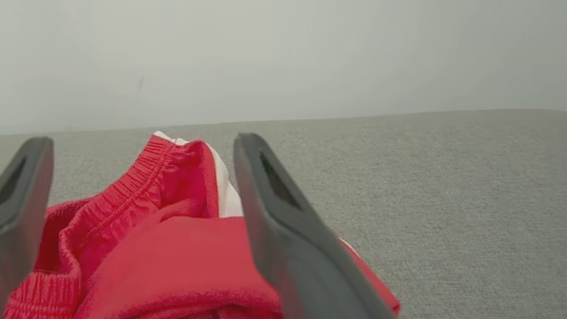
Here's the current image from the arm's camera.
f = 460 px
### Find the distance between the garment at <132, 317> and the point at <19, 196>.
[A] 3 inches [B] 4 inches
B

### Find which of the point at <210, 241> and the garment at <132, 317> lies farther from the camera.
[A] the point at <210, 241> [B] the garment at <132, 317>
A

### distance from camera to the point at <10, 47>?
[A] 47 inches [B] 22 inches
B

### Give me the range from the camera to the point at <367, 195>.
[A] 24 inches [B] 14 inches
B

